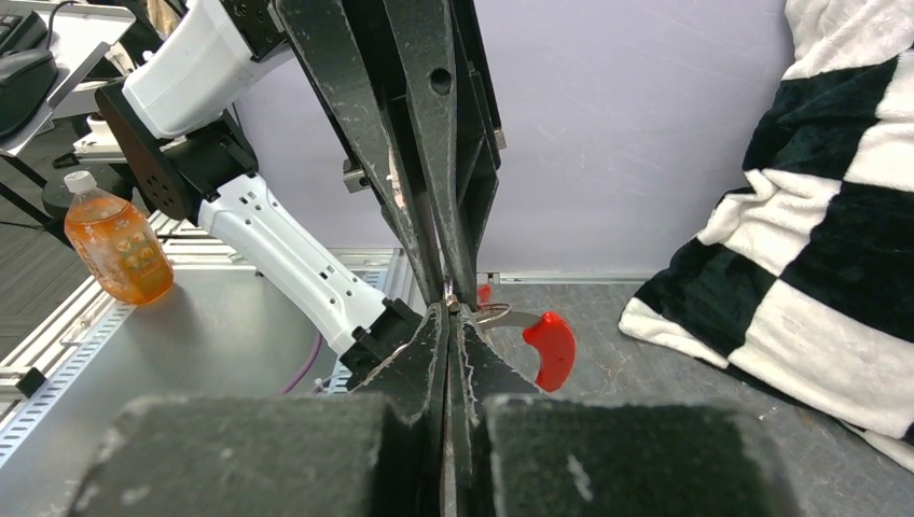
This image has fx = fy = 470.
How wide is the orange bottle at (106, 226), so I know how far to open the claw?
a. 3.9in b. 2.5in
a

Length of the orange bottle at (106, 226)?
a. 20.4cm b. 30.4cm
a

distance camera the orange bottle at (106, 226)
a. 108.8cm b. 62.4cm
b

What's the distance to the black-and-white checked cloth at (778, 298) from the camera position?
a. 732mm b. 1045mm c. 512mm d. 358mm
c

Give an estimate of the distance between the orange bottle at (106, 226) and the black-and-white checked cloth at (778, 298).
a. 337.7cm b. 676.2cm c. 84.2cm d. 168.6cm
c

